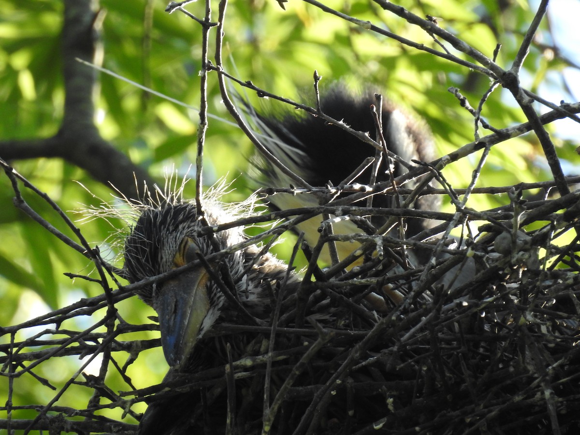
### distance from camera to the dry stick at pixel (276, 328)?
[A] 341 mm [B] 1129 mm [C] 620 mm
[C]

